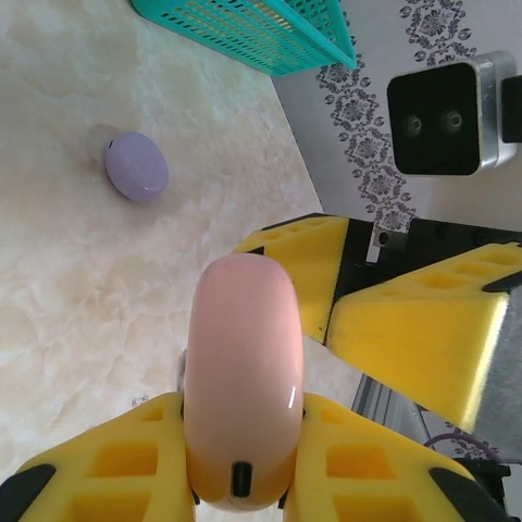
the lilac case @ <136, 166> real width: 4.7 cm
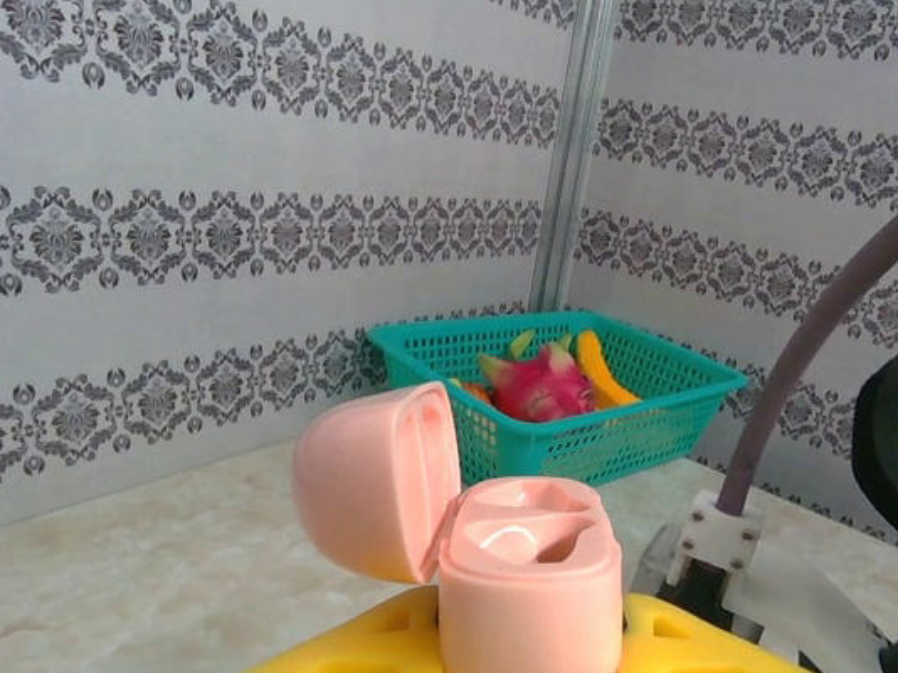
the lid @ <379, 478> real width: 2.3 cm
